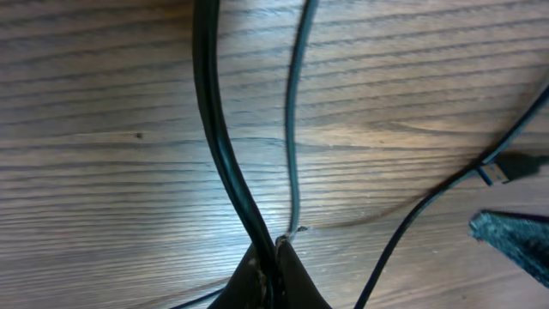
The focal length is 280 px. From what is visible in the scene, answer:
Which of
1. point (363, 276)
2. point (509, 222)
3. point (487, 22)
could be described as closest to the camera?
point (487, 22)

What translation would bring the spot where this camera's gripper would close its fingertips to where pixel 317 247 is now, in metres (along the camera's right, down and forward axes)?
(0.030, 0.029, 0.095)

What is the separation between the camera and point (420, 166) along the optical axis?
0.165 meters

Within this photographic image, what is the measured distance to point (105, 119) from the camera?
0.382 ft

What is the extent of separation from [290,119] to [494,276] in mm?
278

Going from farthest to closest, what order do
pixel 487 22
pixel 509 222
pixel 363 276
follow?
pixel 363 276 > pixel 509 222 > pixel 487 22

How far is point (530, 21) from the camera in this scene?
0.417 ft

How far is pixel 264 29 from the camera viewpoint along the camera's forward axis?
0.356 ft

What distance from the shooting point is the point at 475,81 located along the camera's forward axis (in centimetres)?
13.9

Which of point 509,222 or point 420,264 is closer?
point 509,222

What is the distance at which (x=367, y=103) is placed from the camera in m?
0.135

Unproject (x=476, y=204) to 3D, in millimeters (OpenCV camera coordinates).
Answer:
(143, 35, 197)

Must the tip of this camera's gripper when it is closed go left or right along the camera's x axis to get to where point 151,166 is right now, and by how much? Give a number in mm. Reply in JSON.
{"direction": "left", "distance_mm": 58}

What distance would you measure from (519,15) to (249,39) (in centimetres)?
12.2

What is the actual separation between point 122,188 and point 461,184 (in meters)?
0.203

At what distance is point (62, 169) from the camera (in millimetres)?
125

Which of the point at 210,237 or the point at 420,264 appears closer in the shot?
the point at 210,237

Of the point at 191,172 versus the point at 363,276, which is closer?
the point at 191,172

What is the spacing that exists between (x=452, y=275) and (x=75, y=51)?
1.026ft

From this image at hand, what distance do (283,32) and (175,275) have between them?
0.522 feet

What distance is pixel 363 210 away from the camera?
0.583 ft

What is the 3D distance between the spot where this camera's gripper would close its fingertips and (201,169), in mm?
62

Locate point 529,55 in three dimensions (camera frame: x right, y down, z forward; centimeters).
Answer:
(12.6, -4.9, 13.7)

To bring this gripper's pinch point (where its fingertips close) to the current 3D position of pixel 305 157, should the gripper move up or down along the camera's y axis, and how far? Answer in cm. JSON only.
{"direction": "up", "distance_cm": 3.3}

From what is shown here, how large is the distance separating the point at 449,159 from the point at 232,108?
0.437 ft

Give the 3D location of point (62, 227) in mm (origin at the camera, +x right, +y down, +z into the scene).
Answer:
(-110, 38, 142)

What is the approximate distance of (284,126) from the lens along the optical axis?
134mm
